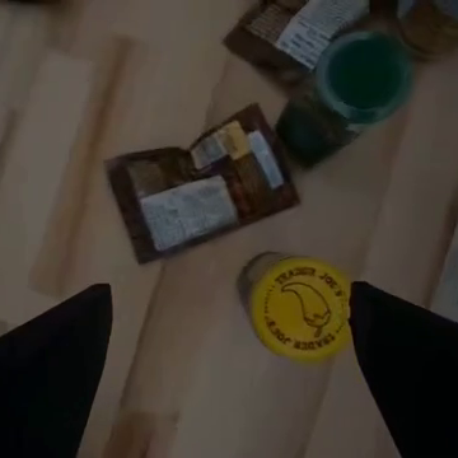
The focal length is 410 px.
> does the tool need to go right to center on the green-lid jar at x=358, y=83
yep
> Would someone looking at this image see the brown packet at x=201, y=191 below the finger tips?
nope
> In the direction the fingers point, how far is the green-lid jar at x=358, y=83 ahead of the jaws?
108 mm
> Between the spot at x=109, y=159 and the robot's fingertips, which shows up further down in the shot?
the robot's fingertips
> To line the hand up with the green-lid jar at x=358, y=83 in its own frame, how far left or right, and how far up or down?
66 mm to the right; 56 mm up
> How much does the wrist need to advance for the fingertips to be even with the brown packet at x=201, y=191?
182 mm
